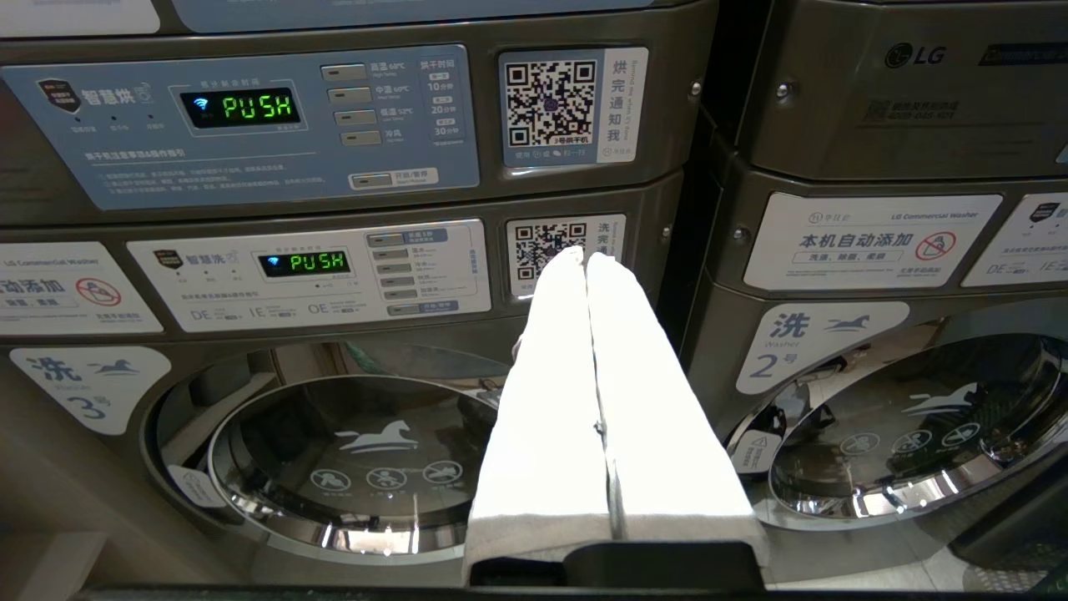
(1) Give me the longest visible dimension of the washer panels.
Solution: 28.8cm
(2) Say the depth of the washer panels.
Solution: 46.6cm
